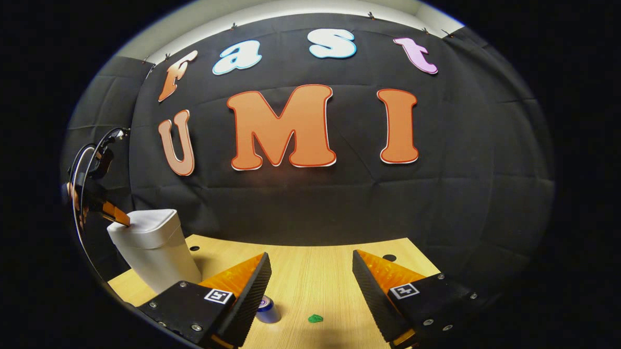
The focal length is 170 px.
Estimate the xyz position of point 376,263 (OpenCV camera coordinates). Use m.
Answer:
(0.054, 0.080, 0.107)

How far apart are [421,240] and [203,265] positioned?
37.13 inches

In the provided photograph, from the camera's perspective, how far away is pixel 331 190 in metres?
0.560

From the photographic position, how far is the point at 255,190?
1.899 feet

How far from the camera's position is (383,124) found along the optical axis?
498 mm

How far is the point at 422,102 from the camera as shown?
46.6cm

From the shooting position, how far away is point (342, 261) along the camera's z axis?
1.686 ft

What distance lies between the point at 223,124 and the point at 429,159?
782mm

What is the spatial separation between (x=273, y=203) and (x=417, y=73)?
825 millimetres

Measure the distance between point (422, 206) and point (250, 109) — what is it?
775 millimetres

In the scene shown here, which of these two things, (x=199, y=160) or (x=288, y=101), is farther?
(x=199, y=160)

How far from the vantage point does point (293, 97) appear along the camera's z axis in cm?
49.5

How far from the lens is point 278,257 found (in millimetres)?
549

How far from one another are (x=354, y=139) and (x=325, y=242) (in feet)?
1.520

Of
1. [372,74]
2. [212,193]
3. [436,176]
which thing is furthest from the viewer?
[212,193]

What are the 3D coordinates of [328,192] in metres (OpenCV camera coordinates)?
(0.063, 0.071, 0.562)

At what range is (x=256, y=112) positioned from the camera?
511 millimetres

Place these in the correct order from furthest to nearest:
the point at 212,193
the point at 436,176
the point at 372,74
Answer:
the point at 212,193
the point at 436,176
the point at 372,74

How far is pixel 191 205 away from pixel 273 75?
2.360 feet

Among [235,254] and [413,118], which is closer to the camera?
[413,118]

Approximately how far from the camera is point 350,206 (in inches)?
22.53

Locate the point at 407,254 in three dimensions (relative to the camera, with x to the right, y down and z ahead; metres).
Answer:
(0.371, 0.338, 0.478)

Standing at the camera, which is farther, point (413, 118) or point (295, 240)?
point (295, 240)
